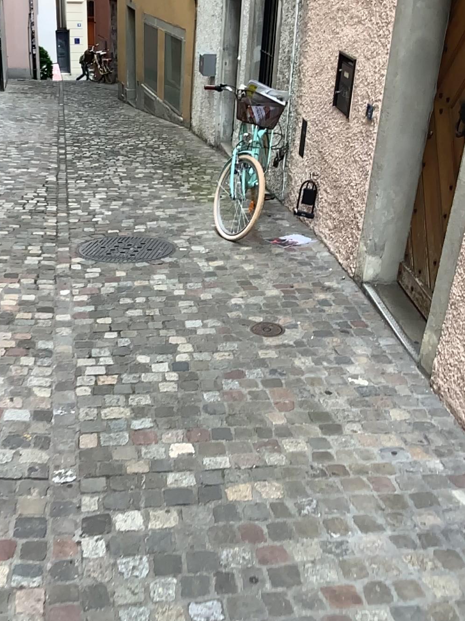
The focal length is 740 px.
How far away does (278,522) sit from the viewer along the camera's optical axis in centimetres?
246

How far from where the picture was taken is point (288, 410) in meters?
3.18

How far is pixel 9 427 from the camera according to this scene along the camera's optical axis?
115 inches

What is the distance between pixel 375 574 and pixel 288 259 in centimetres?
292

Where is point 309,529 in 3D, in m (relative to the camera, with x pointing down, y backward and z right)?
(0.71, -2.43, 0.25)

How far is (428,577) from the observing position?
224cm

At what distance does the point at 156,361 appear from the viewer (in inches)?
140

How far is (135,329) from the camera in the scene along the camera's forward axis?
389 centimetres

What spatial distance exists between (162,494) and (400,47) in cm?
274

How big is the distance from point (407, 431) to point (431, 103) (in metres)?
1.88

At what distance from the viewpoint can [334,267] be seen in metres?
4.83

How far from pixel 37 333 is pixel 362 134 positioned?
7.28 ft

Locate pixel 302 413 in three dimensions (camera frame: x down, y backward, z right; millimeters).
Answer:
(436, -3162, 295)

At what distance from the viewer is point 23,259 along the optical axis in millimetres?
4762

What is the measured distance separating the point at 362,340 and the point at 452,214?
92 cm

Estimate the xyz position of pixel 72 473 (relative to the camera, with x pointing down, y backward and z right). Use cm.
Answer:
(59, -267, -58)

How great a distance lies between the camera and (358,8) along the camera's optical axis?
4371mm
